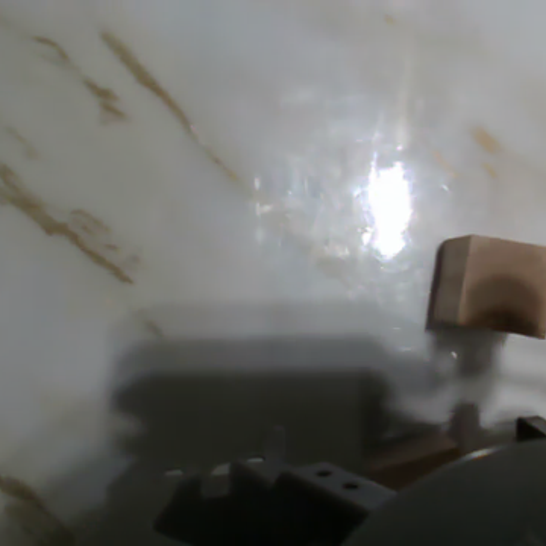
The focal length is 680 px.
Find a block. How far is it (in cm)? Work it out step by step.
Pixel: (495, 272)
Opposite edges: (488, 328), (500, 239)
Span in pixels = sqrt((500 - 488)^2 + (328 - 239)^2) = 90 px
True span: about 2.9 cm
Distance = focal length * true span / span in pixels = 680 * 2.9 / 90 = 21.9 cm
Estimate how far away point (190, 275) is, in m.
0.25
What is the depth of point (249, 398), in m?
0.25
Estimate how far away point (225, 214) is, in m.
0.25
